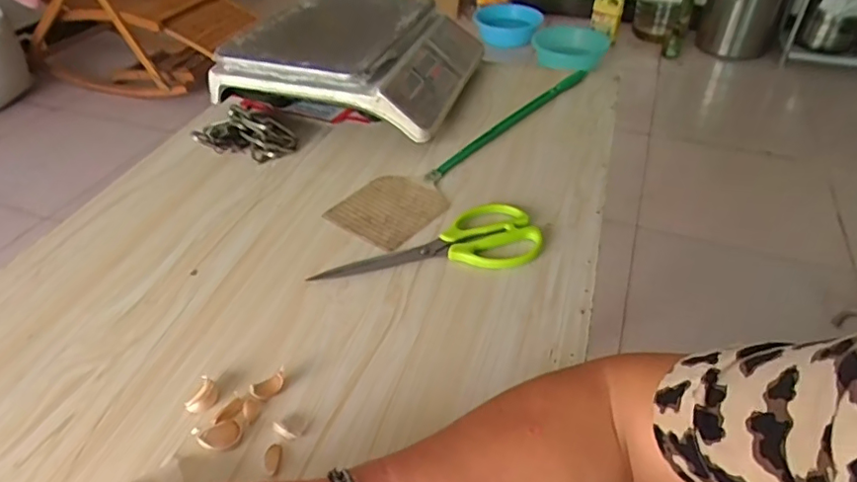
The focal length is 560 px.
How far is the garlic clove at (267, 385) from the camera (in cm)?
46.6
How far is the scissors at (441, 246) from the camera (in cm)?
59.8
